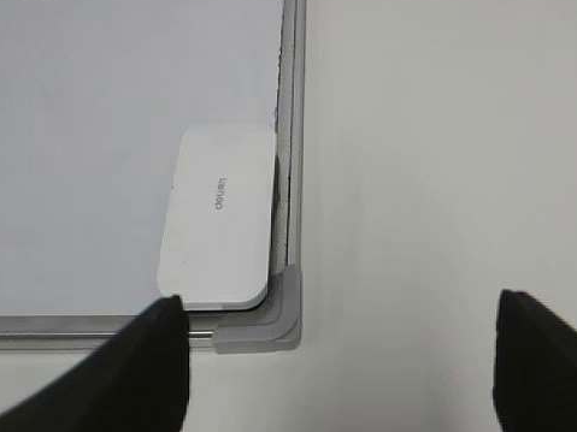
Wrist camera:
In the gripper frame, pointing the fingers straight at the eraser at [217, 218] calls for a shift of 6.7 cm to the left and 7.2 cm down.
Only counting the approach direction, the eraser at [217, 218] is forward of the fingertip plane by 21.1 cm.
